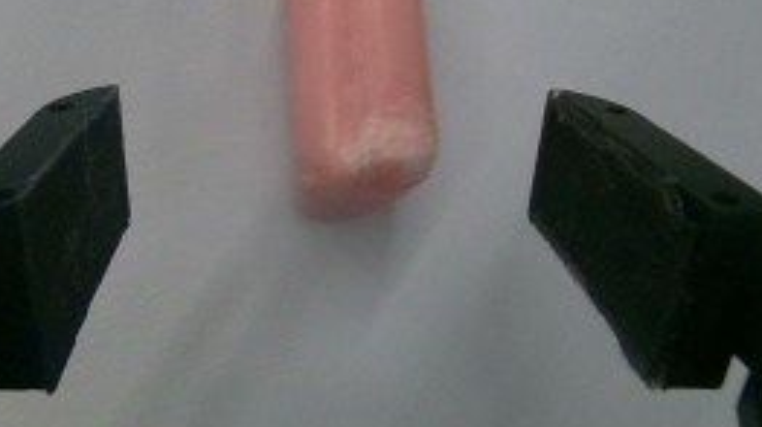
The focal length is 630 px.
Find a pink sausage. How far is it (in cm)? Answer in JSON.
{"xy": [362, 91], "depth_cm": 12.7}
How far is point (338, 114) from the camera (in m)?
0.127
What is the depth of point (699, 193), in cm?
7.4
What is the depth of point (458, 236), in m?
0.175
